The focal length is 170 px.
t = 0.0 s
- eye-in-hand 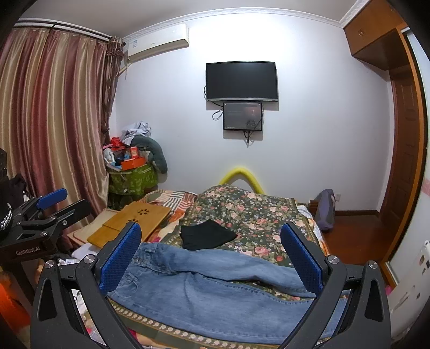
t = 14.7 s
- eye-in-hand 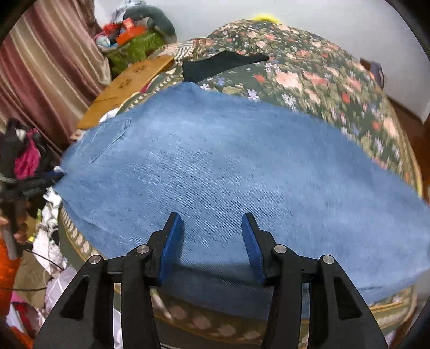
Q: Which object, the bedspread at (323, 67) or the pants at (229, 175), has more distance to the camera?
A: bedspread
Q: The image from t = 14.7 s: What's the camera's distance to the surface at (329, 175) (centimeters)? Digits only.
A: 13
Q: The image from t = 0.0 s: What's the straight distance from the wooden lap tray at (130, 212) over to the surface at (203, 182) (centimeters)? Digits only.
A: 103
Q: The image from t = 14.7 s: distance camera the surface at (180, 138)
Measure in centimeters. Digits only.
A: 16
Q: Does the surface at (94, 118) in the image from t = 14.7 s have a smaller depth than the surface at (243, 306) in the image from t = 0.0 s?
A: No.
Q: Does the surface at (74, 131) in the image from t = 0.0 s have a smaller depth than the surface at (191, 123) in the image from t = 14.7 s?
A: No.
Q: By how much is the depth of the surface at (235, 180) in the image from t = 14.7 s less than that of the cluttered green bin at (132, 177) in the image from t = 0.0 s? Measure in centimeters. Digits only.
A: 145
